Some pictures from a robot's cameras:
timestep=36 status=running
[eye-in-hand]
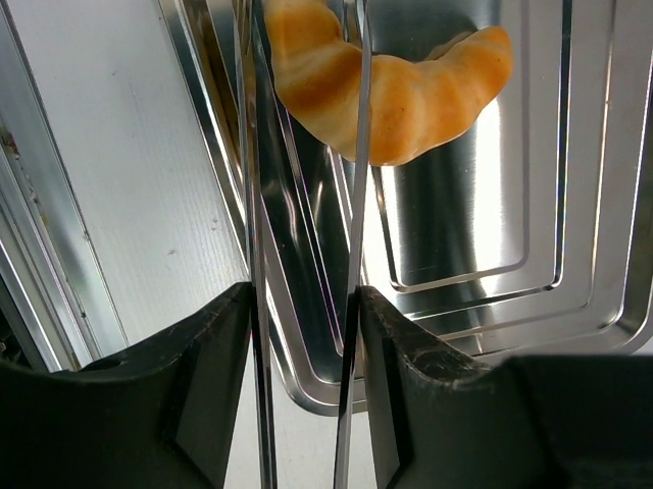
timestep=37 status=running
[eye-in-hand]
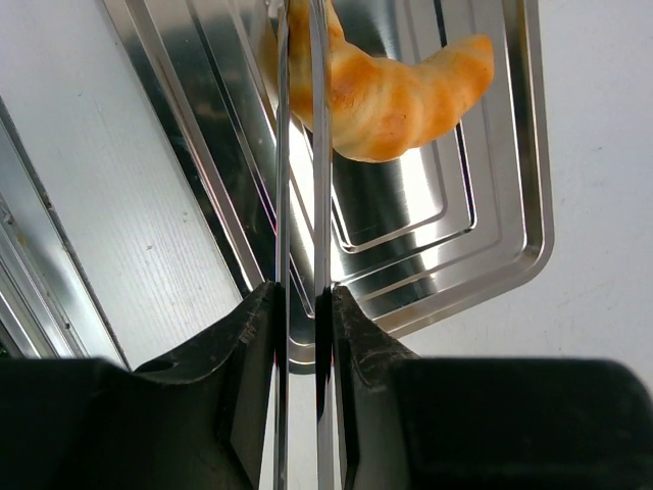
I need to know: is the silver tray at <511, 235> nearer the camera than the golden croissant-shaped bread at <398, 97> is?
No.
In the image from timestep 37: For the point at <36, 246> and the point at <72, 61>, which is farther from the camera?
The point at <36, 246>.
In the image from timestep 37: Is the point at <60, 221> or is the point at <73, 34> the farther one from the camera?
The point at <60, 221>.
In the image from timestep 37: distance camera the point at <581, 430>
1.2 inches.
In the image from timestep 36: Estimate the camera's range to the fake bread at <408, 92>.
6.8 inches.
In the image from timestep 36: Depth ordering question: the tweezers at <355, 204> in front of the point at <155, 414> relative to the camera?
No.
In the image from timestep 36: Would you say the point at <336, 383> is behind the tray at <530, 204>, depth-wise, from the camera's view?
Yes.
